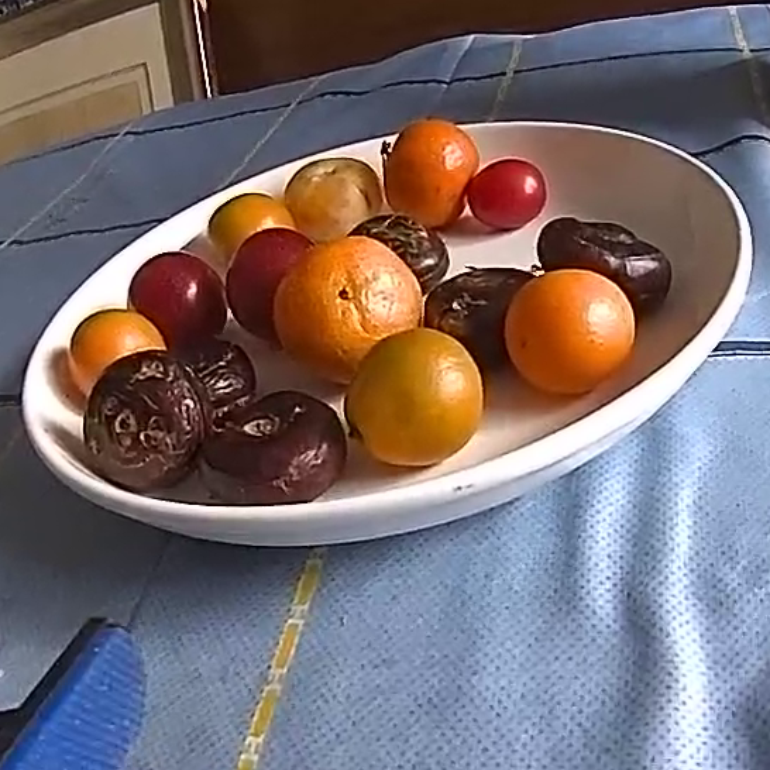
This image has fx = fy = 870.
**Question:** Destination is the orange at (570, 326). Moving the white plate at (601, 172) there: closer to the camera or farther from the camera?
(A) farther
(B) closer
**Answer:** (B) closer

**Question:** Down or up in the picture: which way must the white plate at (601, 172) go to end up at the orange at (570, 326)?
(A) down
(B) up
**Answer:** (A) down

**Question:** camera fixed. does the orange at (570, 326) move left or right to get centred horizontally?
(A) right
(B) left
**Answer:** (B) left

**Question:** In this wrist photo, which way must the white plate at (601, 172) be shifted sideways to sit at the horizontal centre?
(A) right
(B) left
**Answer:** (B) left

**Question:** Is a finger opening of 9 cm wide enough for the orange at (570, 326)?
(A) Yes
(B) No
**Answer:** (A) Yes

